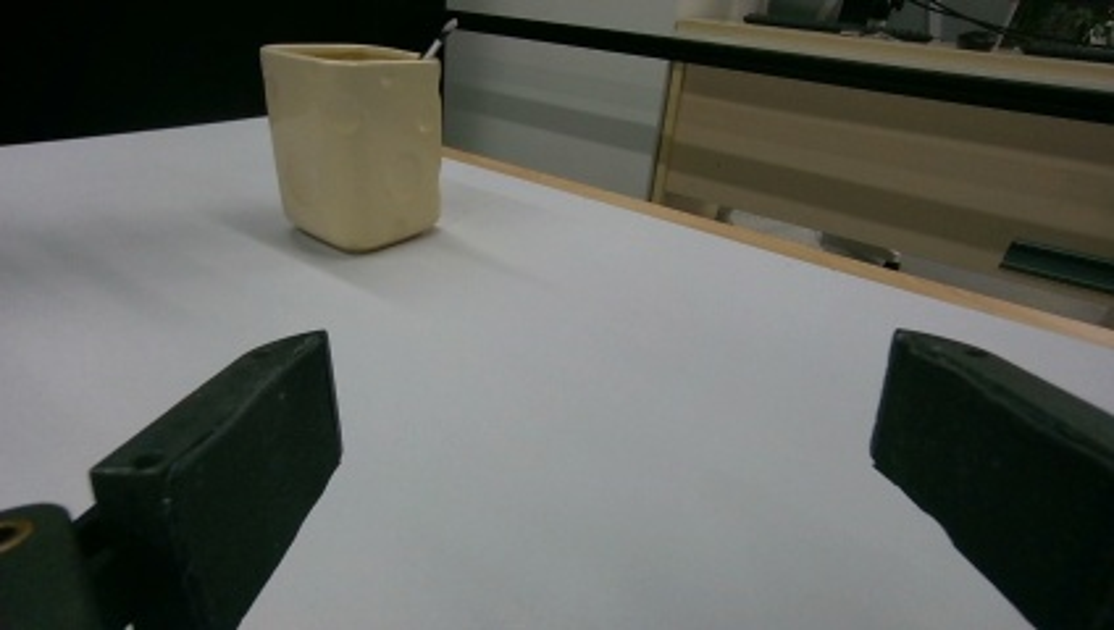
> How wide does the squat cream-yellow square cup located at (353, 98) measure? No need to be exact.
roughly 0.10 m
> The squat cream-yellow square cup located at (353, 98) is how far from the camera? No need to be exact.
Looks like 0.30 m.
